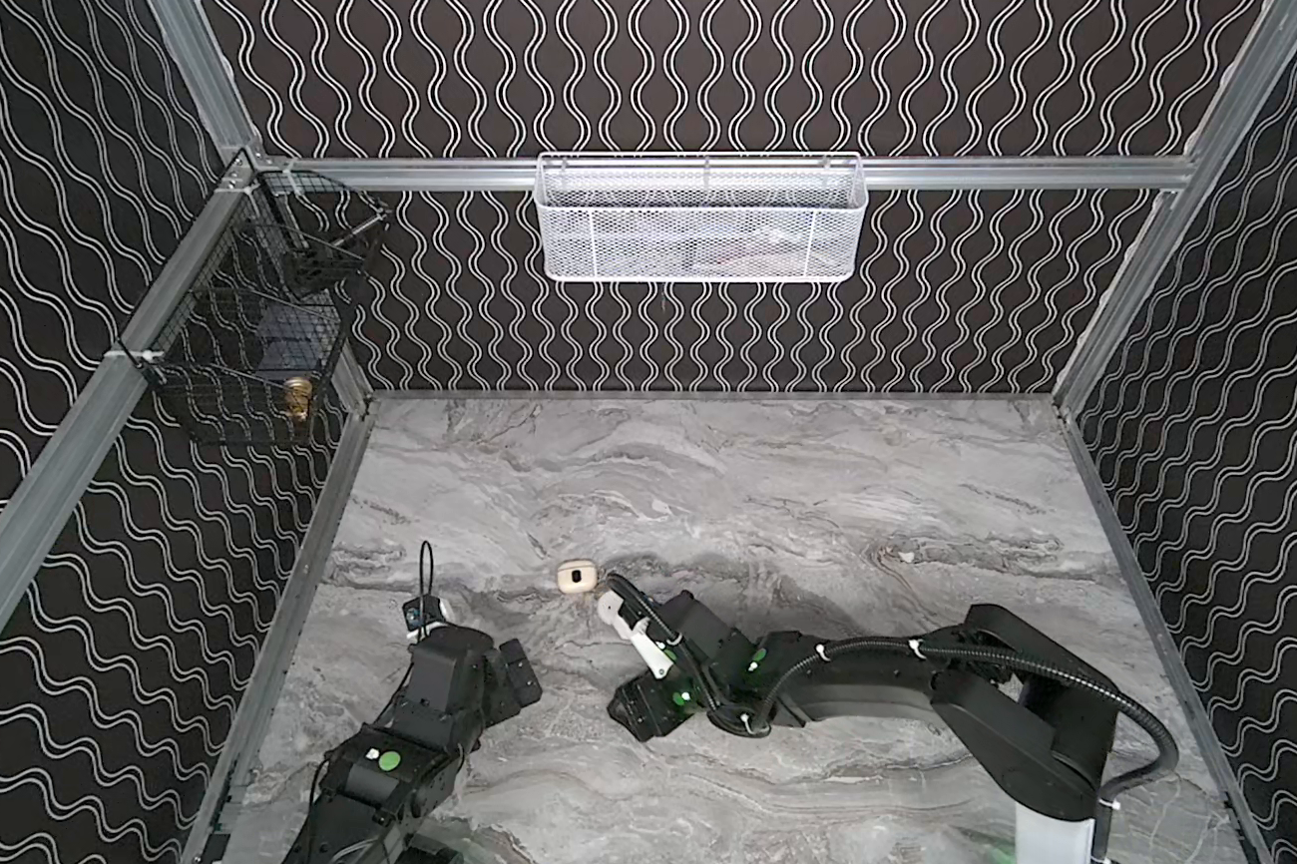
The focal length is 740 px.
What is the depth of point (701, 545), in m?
1.05
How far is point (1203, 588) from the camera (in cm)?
93.4
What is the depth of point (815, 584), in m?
1.01
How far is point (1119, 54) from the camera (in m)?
0.85
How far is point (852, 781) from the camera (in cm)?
85.5
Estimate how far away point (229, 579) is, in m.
0.93
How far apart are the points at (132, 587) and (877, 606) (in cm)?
85.7
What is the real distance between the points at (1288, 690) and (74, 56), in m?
1.36
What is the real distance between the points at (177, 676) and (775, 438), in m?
0.84
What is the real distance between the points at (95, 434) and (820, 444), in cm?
90.2
